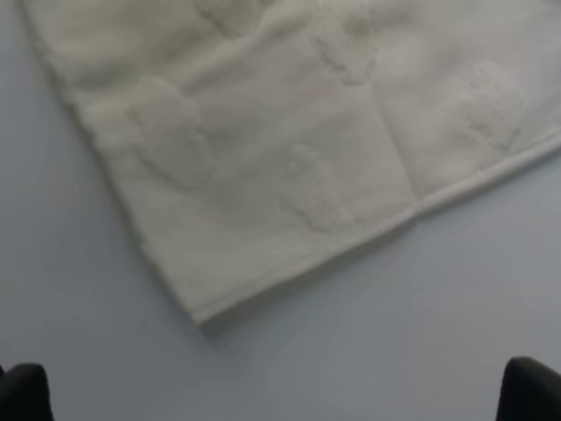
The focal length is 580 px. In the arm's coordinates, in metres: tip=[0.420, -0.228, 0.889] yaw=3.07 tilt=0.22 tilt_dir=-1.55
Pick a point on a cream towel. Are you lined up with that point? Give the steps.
Cream towel: at (286, 143)
Going straight down, the gripper lands at: (260, 239)
Gap right in the picture ≈ 0.012 m
Gap up in the picture ≈ 0.043 m
Picture right, in the arm's axes = (cos(yaw), sin(yaw)) = (cos(3.07), sin(3.07)) = (-0.997, 0.072)
Picture up, in the arm's axes = (-sin(yaw), cos(yaw)) = (-0.072, -0.997)
Move = gap right × picture right + gap up × picture up = 0.012 × (-0.997, 0.072) + 0.043 × (-0.072, -0.997) = (-0.015, -0.042) m
New position = tip + move = (0.420, -0.228) + (-0.015, -0.042) = (0.405, -0.270) m
Distance to move = √((-0.015)² + (-0.042)²) = 0.045 m
Lined up (within 0.02 m)? 0.045 ≥ 0.02, so no
